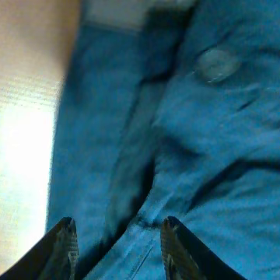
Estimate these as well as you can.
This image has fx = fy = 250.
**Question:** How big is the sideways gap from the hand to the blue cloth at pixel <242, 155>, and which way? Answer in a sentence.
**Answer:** Measured sideways from the fingers, the position of the blue cloth at pixel <242, 155> is 0.076 m right.

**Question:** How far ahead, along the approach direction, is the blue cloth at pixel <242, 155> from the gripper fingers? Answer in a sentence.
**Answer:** The fingertips would draw even with the blue cloth at pixel <242, 155> after a forward move of 0.064 m.

